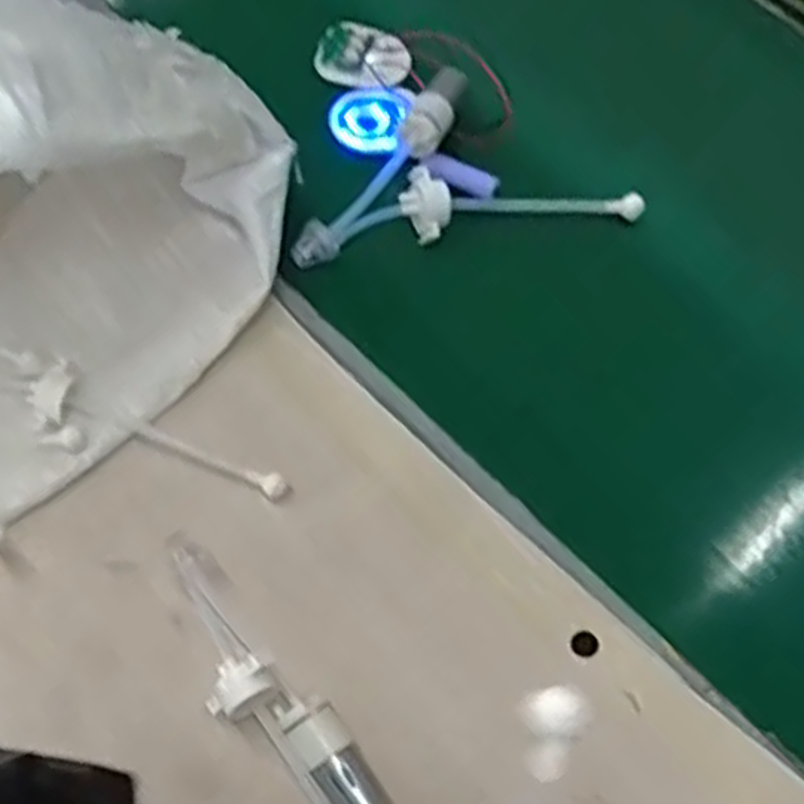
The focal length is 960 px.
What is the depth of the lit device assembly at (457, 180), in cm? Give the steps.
Edge pixels: (291, 250), (646, 200)
True size ≈ 22.3 cm
Size in pixels = √((646 - 291)² + (250 - 200)²) = 359 px
Depth = focal length × true size / size in pixels = 960 × 22.3 / 359 = 59.6 cm
